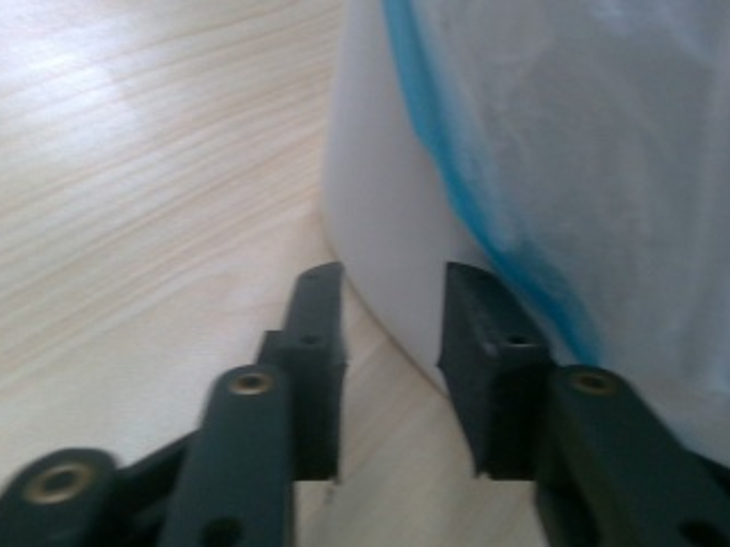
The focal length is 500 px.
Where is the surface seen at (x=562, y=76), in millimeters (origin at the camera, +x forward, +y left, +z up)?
(72, -28, 29)

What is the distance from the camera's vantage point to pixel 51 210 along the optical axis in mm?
156

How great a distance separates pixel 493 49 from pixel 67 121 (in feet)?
0.543

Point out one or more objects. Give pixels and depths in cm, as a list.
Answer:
- blue strip (464,199): 9.4 cm

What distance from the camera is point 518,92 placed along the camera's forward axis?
0.077m

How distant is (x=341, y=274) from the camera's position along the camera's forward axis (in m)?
0.110

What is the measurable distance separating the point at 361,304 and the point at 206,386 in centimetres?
5.4

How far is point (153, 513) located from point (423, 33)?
0.279ft

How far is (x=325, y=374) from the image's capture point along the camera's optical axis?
7.7 cm

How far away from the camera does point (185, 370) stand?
138 millimetres

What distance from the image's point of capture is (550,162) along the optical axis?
80 millimetres

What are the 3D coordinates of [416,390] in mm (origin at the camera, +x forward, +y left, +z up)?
(150, -15, -35)

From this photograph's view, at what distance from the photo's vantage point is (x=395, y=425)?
142 mm

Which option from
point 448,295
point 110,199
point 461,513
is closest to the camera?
point 448,295

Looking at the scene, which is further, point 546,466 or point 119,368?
point 119,368

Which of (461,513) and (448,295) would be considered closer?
(448,295)

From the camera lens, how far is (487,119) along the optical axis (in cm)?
8.3

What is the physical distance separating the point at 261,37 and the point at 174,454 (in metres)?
0.213
